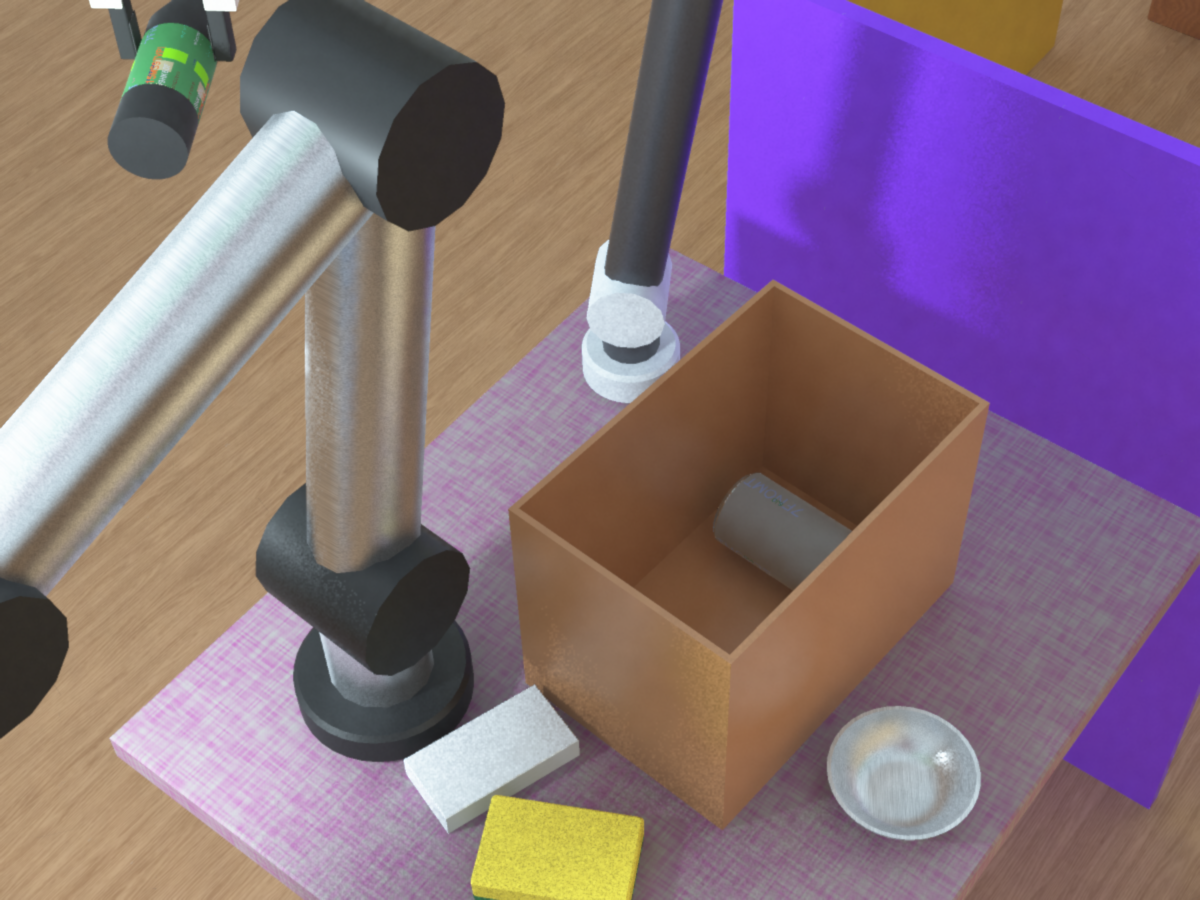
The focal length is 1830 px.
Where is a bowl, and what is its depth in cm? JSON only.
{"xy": [903, 773], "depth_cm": 138.4}
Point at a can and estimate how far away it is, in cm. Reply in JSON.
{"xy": [776, 529], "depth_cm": 146.3}
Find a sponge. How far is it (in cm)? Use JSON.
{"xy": [556, 853], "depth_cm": 132.3}
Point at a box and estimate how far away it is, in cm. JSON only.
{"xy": [491, 757], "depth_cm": 138.1}
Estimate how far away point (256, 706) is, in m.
1.44
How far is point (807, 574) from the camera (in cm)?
144.8
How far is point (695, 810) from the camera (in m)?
1.37
